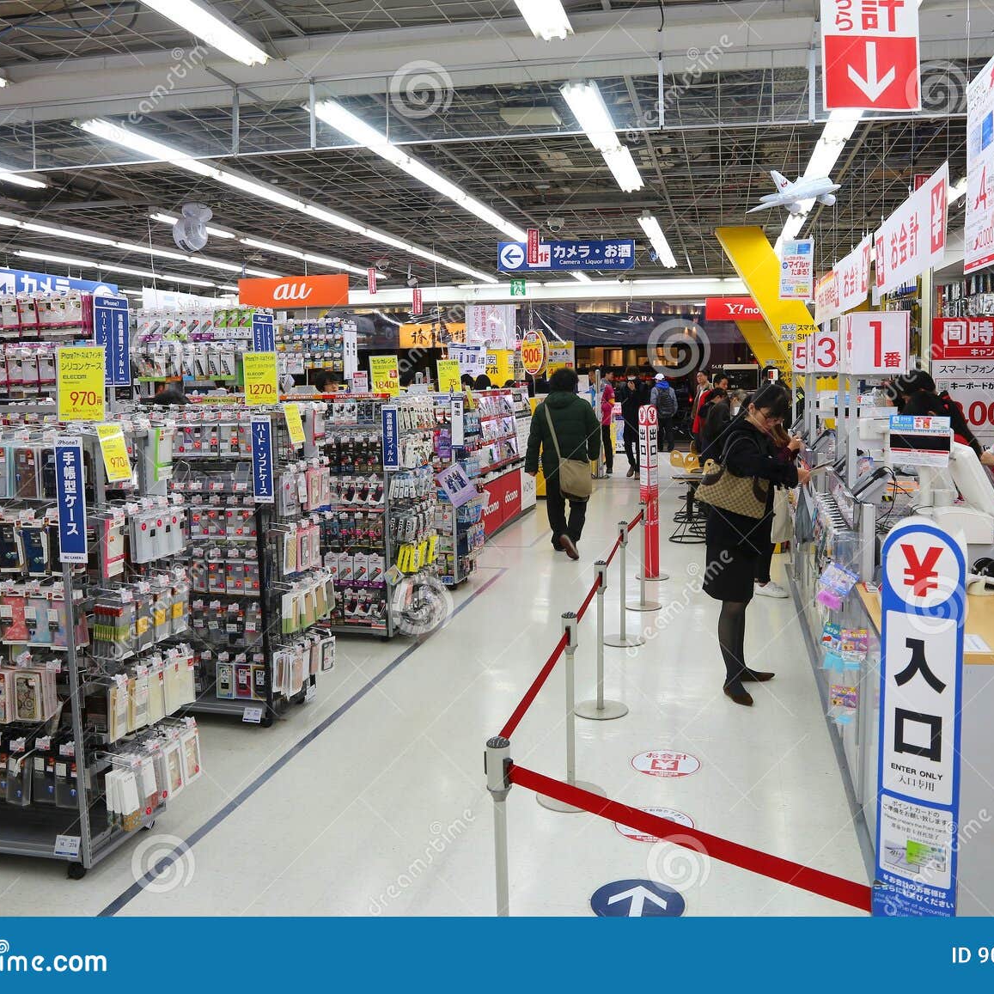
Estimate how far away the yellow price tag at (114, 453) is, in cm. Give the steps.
Endpoints: (108, 422), (121, 483)
Physical size ≈ 24.0 cm
Apparent size = √((121 − 108)² + (483 − 422)²) = 62 px
Focal length ≈ 900 px
Distance = focal length × physical size / apparent size = 900 × 24.0 / 62 = 348.4 cm
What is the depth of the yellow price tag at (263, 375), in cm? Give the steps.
Endpoints: (260, 351), (262, 404)
Physical size ≈ 31.7 cm
Apparent size = √((262 − 260)² + (404 − 351)²) = 53 px
Distance = focal length × physical size / apparent size = 900 × 31.7 / 53 = 538.3 cm
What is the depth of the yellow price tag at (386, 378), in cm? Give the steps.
Endpoints: (384, 355), (384, 396)
Physical size ≈ 32.7 cm
Apparent size = 396 − 355 = 41 px
Distance = focal length × physical size / apparent size = 900 × 32.7 / 41 = 717.8 cm
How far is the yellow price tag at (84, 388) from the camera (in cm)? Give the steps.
Endpoints: (80, 346), (81, 421)
Physical size ≈ 30.3 cm
Apparent size = √((81 − 80)² + (421 − 346)²) = 75 px
Distance = focal length × physical size / apparent size = 900 × 30.3 / 75 = 363.6 cm
